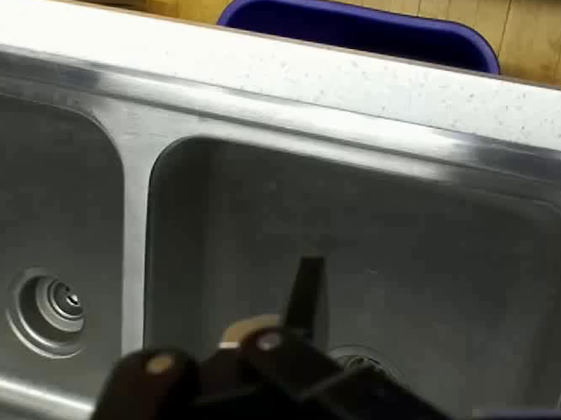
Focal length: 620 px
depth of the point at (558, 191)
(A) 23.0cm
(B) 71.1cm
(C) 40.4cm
(C)
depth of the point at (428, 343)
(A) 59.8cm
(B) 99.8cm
(A)
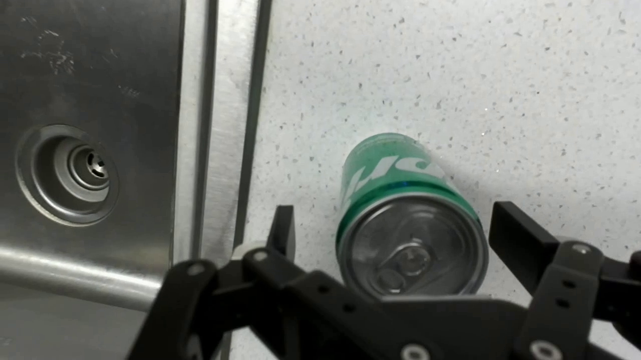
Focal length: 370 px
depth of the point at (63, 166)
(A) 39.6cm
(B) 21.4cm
(A)
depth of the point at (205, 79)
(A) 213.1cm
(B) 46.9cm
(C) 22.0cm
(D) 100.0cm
(C)
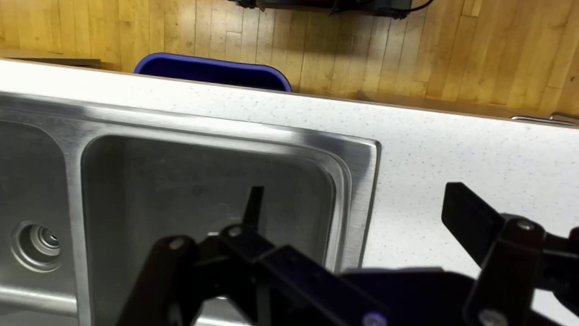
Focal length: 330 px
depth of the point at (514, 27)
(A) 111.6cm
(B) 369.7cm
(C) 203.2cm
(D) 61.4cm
(A)
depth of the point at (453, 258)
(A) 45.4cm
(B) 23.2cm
(A)
